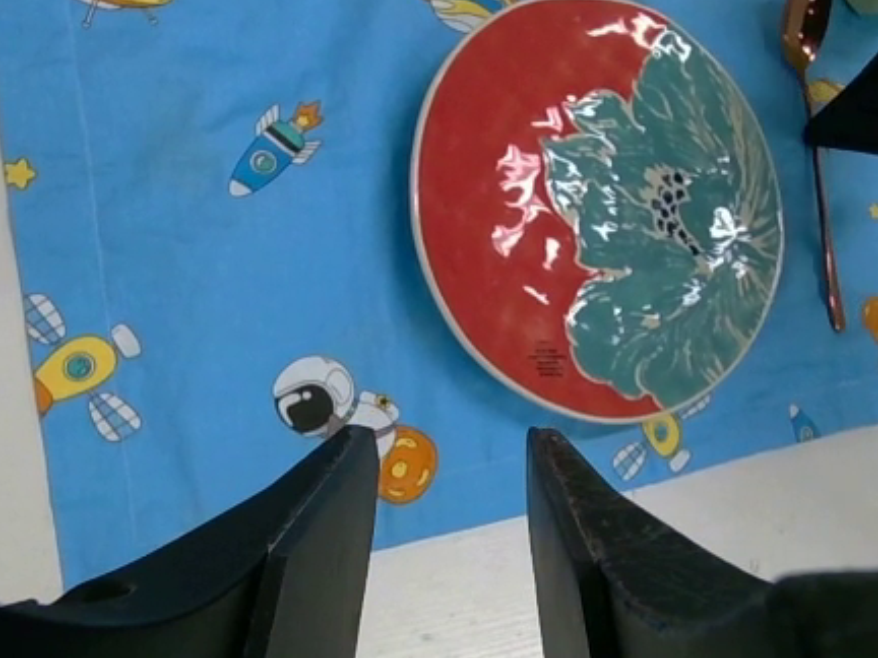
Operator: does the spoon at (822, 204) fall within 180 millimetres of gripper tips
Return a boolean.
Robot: false
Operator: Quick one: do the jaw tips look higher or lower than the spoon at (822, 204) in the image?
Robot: lower
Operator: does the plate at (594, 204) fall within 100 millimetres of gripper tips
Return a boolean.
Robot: false
